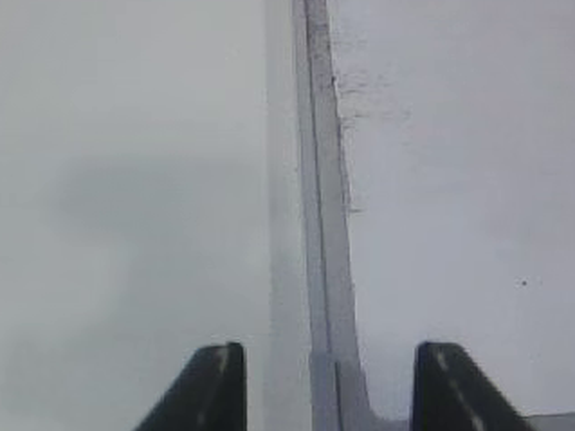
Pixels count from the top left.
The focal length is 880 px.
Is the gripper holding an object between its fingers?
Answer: No, there is nothing held between the fingers.
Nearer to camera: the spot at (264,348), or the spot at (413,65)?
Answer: spot at (264,348)
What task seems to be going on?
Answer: No clear task visible
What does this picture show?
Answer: Two dark gripper fingers are seen over pale, nearly empty flat surfaces divided by a grey strip with a dark seam, with some dark scuff marks beside it.
